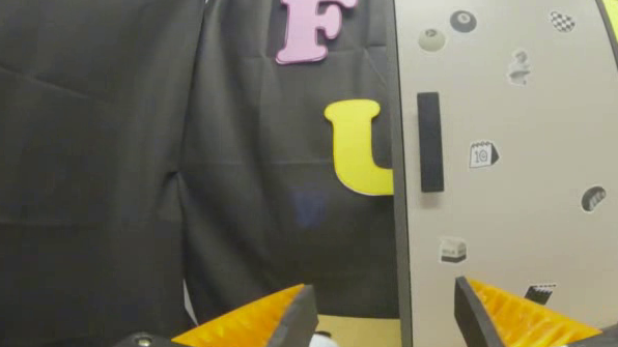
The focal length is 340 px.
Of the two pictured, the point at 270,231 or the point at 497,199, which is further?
the point at 270,231

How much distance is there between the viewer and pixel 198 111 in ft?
3.97

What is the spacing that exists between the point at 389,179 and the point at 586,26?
740mm

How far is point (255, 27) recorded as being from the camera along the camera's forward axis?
3.985ft

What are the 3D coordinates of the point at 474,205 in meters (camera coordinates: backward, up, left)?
(-0.422, -0.059, -0.227)

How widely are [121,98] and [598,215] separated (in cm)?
125.7

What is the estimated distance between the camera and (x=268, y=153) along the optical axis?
1139mm

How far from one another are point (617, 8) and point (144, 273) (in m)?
2.15

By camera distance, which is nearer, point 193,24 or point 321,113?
point 321,113

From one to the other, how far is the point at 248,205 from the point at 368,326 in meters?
0.60

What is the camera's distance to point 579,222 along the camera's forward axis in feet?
1.16

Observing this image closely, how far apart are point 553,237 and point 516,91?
253 mm

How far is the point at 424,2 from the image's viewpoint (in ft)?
1.50

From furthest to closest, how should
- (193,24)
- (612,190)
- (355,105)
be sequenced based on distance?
(193,24) > (355,105) > (612,190)

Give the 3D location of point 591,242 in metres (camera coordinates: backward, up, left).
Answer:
(-0.345, -0.141, -0.393)

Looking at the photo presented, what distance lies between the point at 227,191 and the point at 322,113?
45.9 cm

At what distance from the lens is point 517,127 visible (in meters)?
0.40

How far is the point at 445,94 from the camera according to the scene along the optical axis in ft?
1.44

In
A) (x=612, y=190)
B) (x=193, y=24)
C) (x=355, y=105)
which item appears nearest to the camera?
(x=612, y=190)

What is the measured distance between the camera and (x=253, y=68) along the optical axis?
118.9 cm

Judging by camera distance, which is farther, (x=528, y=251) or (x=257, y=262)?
(x=257, y=262)

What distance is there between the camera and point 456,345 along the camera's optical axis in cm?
43.6

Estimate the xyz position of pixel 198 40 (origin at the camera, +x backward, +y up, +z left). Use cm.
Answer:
(-127.7, 61.4, 50.7)
